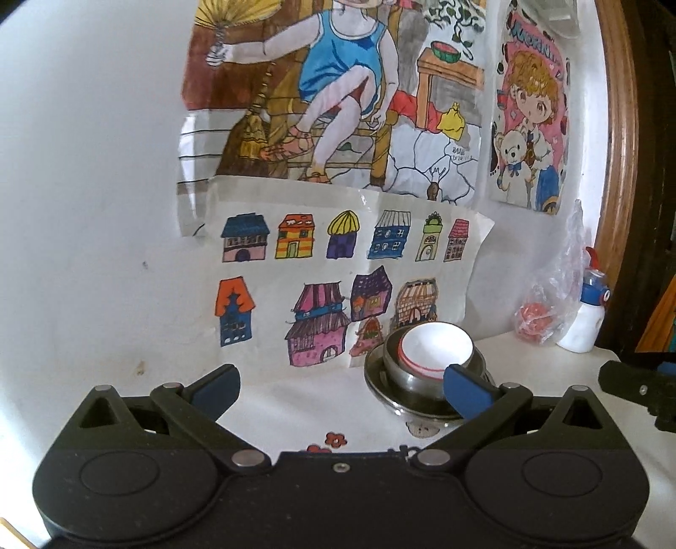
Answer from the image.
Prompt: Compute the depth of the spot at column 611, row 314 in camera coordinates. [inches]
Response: 20.1 inches

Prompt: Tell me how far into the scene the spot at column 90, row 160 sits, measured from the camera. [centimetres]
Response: 20.7 centimetres

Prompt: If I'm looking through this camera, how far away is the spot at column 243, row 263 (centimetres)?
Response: 31.2 centimetres

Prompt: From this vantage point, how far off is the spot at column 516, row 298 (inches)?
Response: 21.3 inches

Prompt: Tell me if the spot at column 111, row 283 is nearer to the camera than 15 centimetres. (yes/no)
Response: no

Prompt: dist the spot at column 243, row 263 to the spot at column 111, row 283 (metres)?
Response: 0.144 metres

